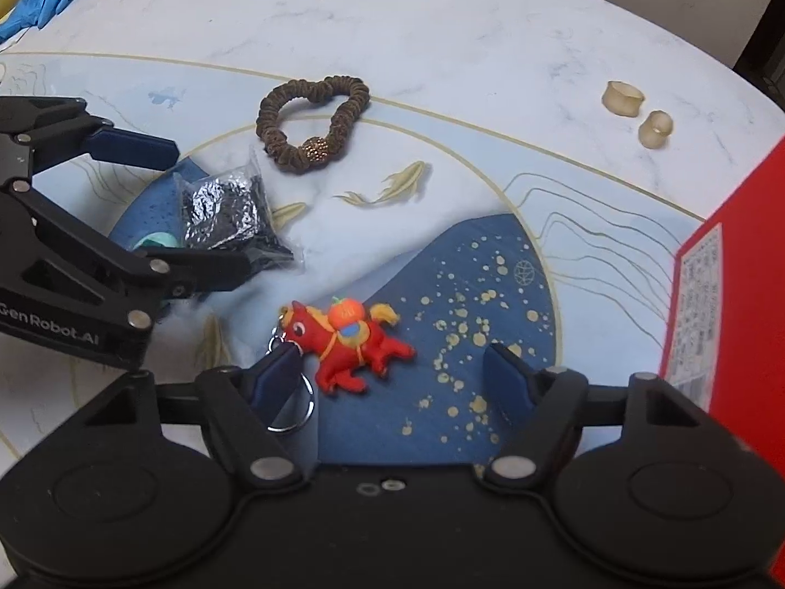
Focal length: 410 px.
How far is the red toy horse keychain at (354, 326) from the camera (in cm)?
17.4
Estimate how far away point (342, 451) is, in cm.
15.4
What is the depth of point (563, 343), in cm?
18.0
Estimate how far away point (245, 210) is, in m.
0.180
